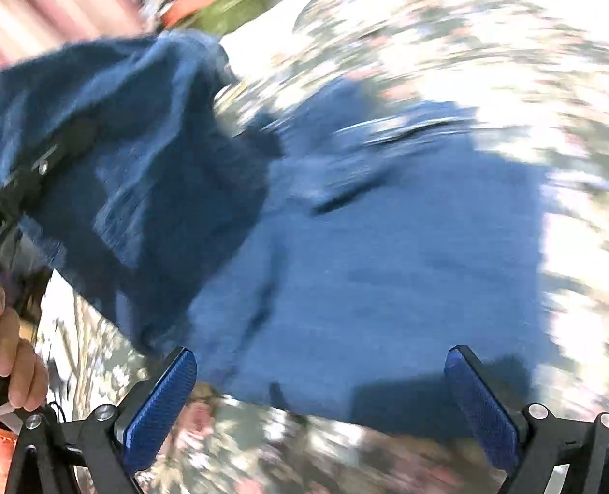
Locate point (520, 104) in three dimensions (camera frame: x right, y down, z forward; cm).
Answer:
(18.1, -12.6, 18.3)

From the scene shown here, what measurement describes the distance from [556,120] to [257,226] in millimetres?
288

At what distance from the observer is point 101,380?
1.061ft

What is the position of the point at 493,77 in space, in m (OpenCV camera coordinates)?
(0.175, -0.164, 0.207)

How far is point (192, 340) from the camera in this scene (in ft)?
0.806

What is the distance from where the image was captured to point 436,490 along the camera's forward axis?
0.119 meters

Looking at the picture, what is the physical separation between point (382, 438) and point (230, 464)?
0.407 ft

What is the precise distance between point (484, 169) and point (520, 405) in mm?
186

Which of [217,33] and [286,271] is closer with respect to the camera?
[286,271]

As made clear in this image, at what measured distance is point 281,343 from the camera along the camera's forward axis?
0.708ft

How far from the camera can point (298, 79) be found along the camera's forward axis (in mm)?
406

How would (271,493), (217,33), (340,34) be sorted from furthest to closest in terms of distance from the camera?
(217,33), (340,34), (271,493)

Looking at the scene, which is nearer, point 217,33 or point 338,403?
point 338,403

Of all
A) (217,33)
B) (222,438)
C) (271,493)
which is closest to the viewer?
(271,493)

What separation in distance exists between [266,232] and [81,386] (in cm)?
43.2

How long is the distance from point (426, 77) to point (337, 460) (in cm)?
34.2

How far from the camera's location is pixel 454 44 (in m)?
0.304

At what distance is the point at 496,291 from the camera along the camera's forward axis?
0.165 m

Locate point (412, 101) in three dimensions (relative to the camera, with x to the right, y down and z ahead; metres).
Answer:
(0.101, -0.142, 0.248)

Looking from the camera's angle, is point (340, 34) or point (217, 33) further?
point (217, 33)

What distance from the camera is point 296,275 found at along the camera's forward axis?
0.782 ft

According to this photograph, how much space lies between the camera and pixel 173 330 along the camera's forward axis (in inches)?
10.06

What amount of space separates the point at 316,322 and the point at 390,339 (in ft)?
0.183
